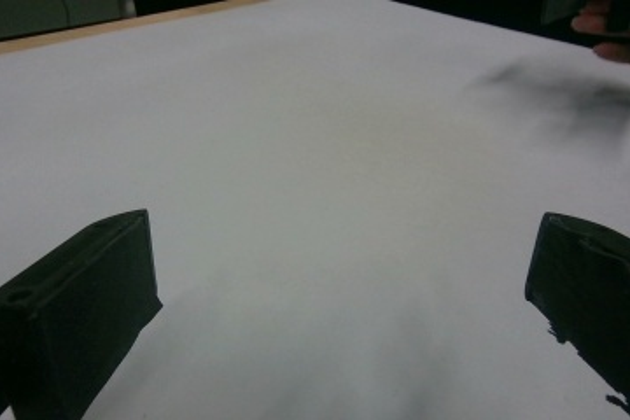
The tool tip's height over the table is 62 mm.
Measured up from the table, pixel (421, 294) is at 0 mm.
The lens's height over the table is 142 mm.
